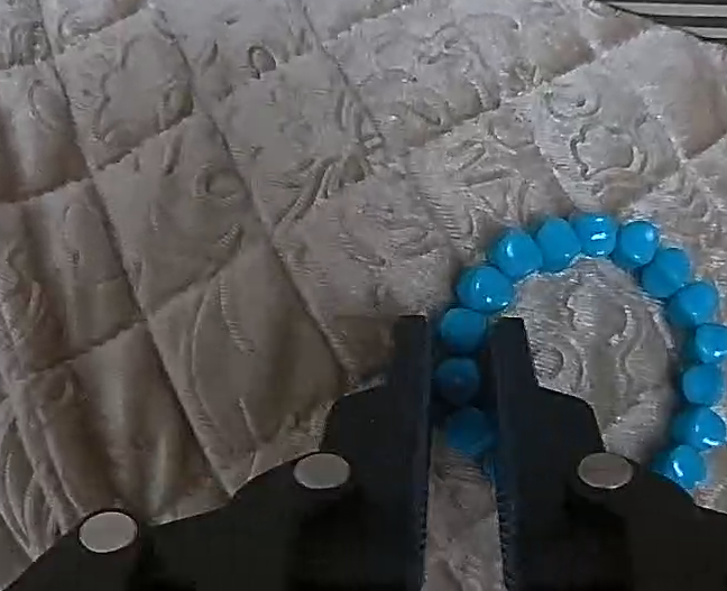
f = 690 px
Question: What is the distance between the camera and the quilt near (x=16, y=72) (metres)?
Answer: Approximately 0.147m.

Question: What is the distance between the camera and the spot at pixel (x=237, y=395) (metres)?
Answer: Approximately 0.132m.

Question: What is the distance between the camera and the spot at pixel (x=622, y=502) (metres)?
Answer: Approximately 0.076m.

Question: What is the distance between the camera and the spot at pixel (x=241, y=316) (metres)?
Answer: Approximately 0.136m.

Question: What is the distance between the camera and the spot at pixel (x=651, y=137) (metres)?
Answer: Approximately 0.151m.

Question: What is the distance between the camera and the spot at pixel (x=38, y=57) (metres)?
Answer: Approximately 0.149m.

